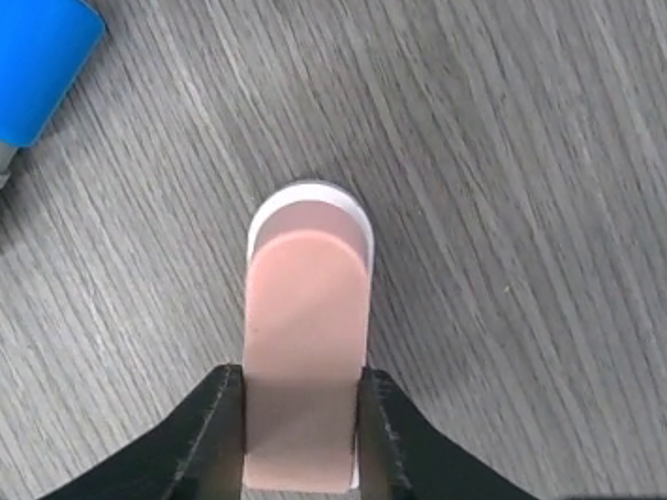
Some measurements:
Quick one: depth of the pinkish eraser at column 309, row 232, in inches?
5.0

Width of the pinkish eraser at column 309, row 232 please. [inches]
0.9

How long does the pinkish eraser at column 309, row 232 measure from end to end, in inches?
2.3

